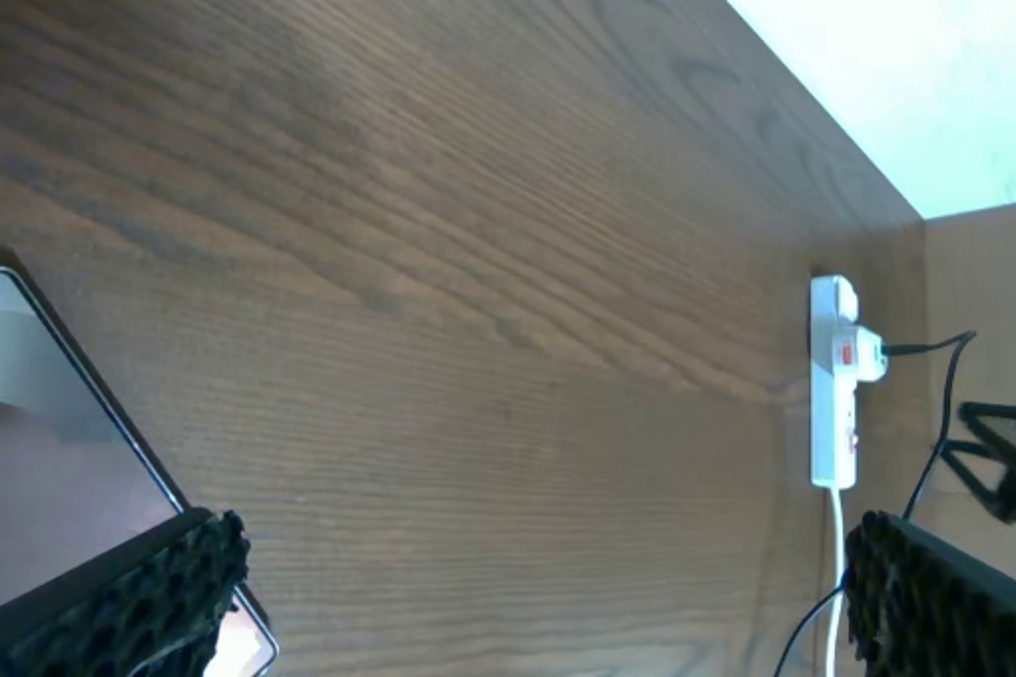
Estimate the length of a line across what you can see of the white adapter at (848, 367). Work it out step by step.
Physical size ~ 19.8 cm
Endpoints: (847, 281), (850, 486)
Apparent size = sqrt((850 - 847)**2 + (486 - 281)**2) = 205 px
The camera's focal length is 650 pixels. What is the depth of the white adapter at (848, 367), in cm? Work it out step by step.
Distance from the camera = focal length * physical size / apparent size = 650 * 19.8 / 205 = 62.8 cm
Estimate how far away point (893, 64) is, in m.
0.65
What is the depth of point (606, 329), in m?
0.41
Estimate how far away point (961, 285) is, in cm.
95.0
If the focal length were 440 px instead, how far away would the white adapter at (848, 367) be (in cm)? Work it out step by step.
Distance from the camera = focal length * physical size / apparent size = 440 * 19.8 / 205 = 42.5 cm
